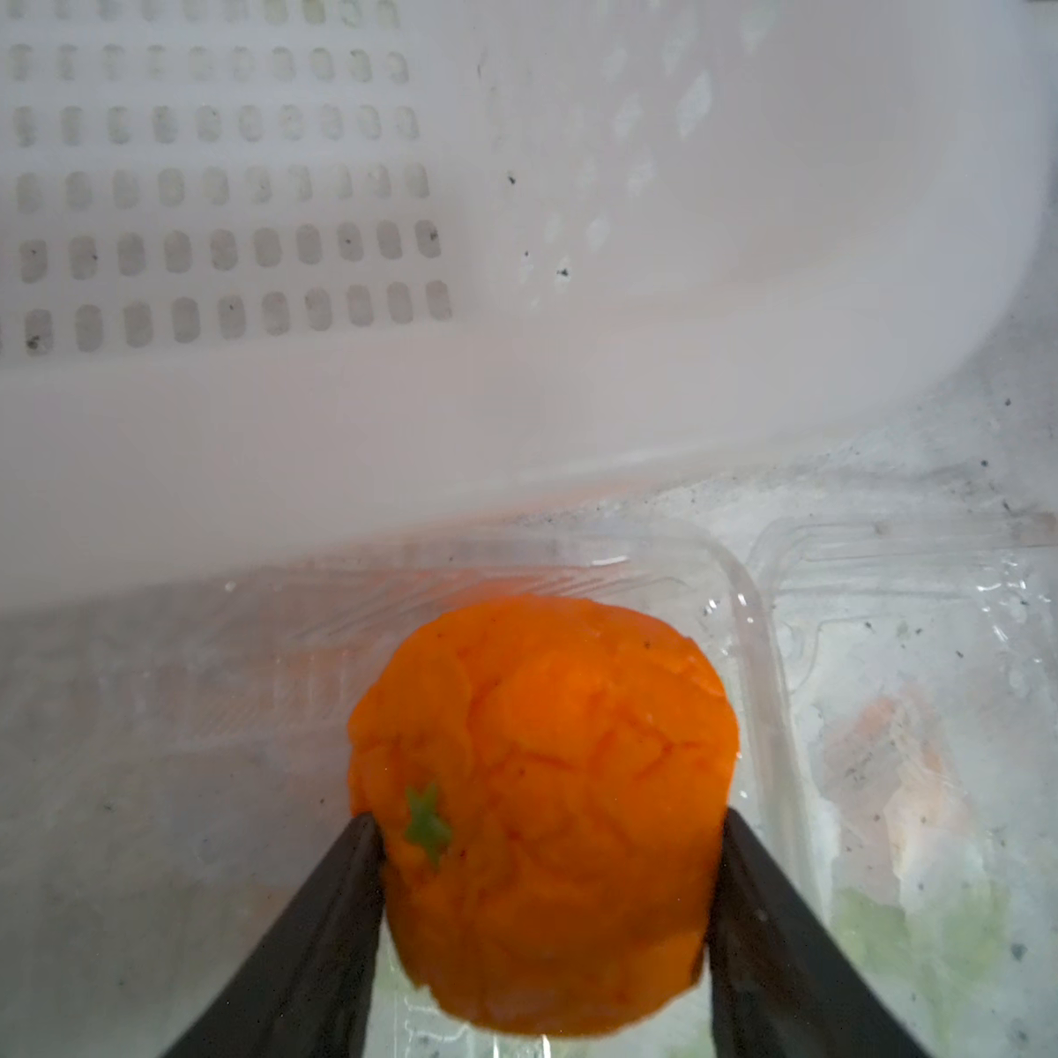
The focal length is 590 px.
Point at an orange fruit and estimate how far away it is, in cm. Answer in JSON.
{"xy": [542, 729], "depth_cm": 8.2}
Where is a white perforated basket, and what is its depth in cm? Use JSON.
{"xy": [183, 288], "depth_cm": 13.8}
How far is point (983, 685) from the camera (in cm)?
16.2
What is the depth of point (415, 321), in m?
0.146
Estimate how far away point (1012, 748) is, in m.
0.160
